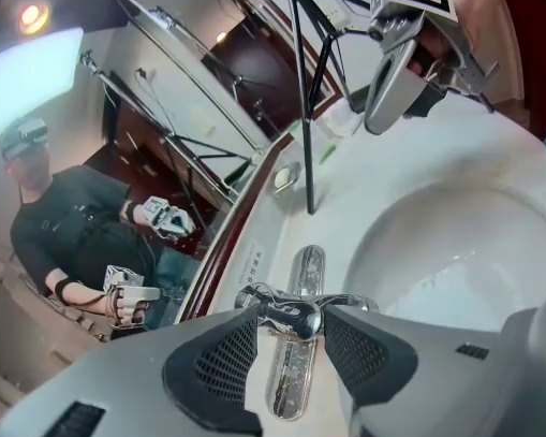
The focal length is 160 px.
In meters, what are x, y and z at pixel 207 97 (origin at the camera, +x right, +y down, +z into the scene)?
(-0.327, -0.587, 0.669)

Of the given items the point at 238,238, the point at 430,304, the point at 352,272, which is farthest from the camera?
the point at 238,238

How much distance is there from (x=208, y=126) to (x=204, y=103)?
11.5 cm

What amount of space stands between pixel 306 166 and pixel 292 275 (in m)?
0.216

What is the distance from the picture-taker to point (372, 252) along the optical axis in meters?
0.213

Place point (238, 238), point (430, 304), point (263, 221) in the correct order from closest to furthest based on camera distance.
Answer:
point (430, 304) → point (238, 238) → point (263, 221)

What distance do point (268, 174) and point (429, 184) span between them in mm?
353

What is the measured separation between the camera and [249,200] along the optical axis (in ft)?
1.118

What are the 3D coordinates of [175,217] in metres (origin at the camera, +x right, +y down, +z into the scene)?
(-0.322, -0.006, 0.500)

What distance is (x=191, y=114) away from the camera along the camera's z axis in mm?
728

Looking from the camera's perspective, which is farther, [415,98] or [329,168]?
[329,168]

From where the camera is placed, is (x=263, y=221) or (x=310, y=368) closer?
(x=310, y=368)

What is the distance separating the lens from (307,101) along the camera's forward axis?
0.868ft

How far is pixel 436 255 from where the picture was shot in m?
0.147

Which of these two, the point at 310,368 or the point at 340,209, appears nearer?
the point at 310,368

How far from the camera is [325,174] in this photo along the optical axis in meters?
0.435

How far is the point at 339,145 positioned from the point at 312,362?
57.9 cm

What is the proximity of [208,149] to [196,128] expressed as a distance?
0.197m

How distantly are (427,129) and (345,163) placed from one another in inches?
9.39

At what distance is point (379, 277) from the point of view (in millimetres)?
186

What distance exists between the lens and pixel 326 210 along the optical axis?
0.337 metres

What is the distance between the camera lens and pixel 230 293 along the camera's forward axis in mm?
247

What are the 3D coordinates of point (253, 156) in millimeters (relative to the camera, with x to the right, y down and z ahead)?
(-98, -306, 773)
